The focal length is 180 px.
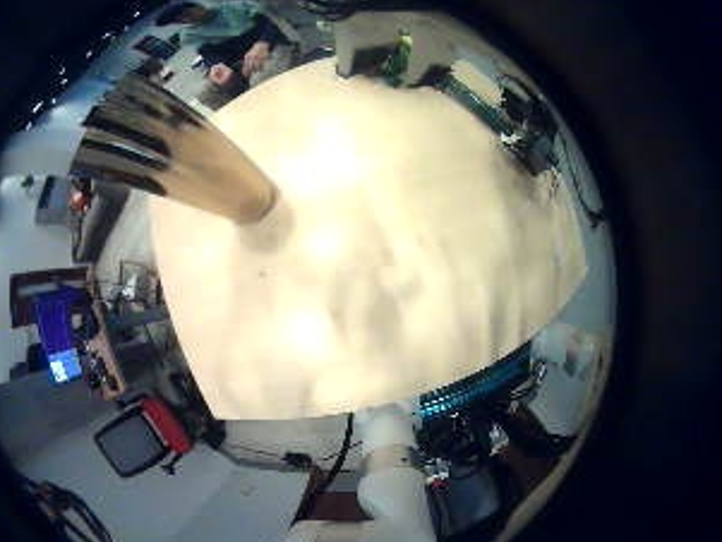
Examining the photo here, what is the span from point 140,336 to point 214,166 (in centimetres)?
233.3

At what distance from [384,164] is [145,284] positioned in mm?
2027

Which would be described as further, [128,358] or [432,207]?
[128,358]

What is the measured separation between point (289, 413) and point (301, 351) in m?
0.153

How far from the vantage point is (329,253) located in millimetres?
286

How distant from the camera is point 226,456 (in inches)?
32.81

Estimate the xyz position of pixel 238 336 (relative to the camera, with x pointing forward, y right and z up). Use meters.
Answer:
(0.271, -0.227, -0.127)

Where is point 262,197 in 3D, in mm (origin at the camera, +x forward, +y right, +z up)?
(237, -138, 118)

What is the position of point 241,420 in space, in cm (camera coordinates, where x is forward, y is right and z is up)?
(89.3, -84.7, -121.6)

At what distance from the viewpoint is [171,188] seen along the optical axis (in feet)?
0.339

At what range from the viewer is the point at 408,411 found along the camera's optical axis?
0.315 metres

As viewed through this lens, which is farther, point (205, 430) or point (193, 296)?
point (205, 430)

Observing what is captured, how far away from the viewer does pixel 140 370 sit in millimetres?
649

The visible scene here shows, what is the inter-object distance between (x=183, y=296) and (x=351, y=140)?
478 millimetres

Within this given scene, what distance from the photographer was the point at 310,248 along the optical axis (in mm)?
285

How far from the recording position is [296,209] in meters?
0.285

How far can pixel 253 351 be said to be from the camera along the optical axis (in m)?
0.272

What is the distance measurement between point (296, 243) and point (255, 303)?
0.132 m

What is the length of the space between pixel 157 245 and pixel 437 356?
2.223ft

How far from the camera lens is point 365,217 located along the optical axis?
291mm

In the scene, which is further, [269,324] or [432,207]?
[432,207]
